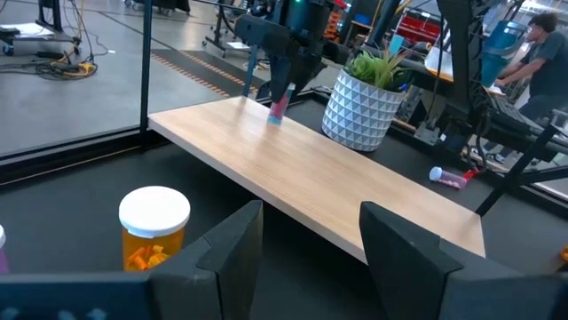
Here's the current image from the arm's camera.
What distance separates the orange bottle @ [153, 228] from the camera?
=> 17.9 cm
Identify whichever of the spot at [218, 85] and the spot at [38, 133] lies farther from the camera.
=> the spot at [218, 85]
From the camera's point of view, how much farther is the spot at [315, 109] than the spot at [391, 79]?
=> 16.1 cm
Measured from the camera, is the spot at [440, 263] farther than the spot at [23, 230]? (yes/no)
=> no
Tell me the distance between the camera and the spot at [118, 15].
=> 319.8 cm
